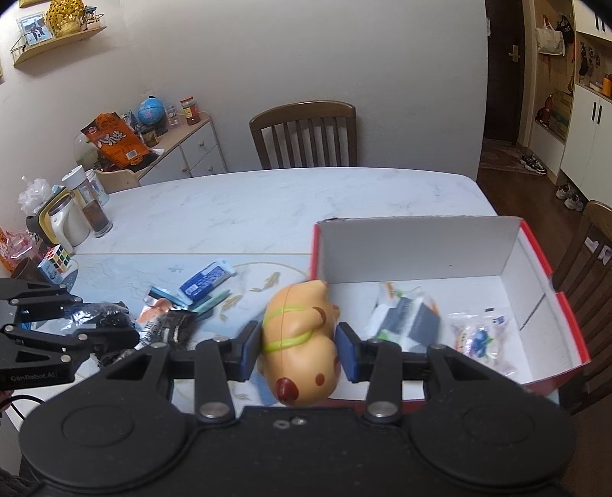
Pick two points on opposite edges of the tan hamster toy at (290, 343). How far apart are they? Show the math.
Actual size ≈ 3.5 cm
Opposite edges: (262, 343), (333, 343)
Apparent size = 333 - 262 = 71 px
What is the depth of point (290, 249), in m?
0.476
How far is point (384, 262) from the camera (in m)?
0.365
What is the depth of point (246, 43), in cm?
92.9
